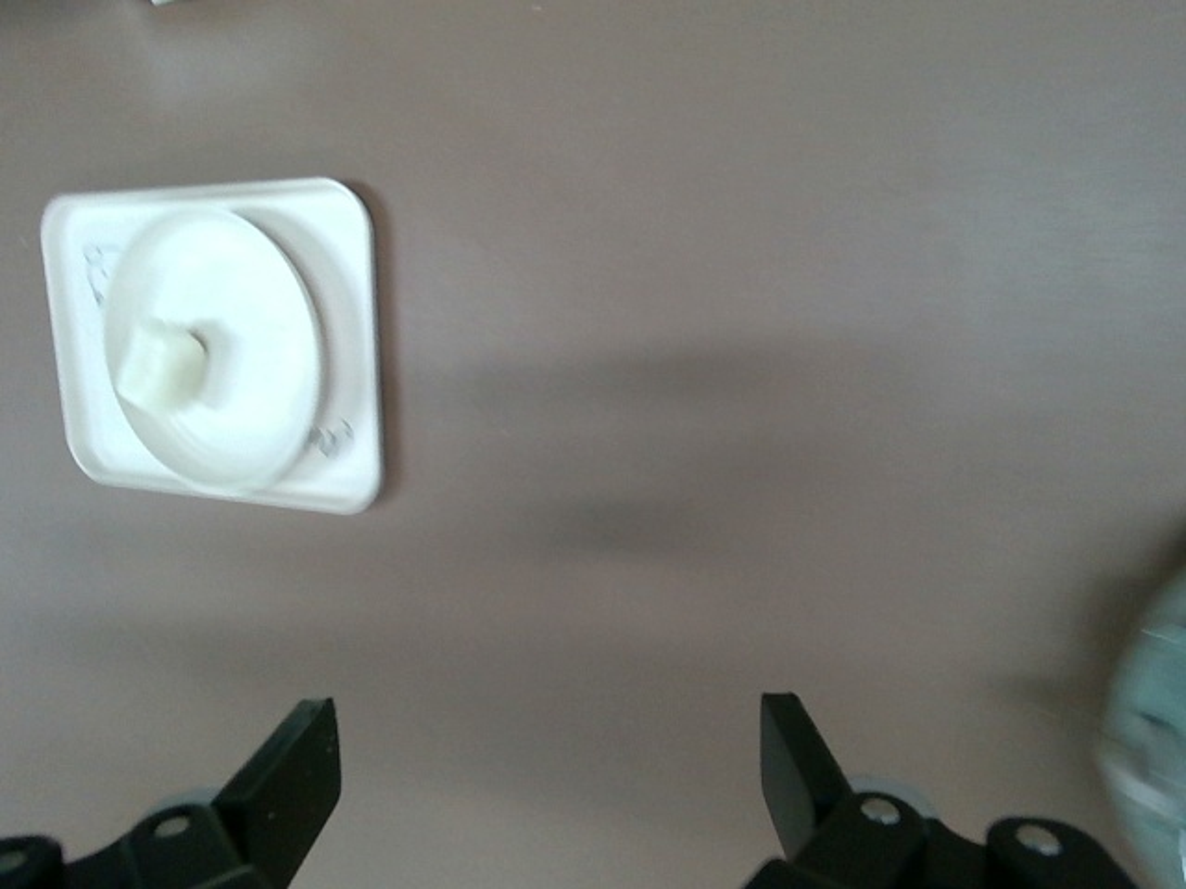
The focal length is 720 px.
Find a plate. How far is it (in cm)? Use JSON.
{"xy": [204, 276], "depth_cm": 51.0}
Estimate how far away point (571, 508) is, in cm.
44.8
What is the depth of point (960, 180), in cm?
34.3
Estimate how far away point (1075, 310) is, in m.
0.335
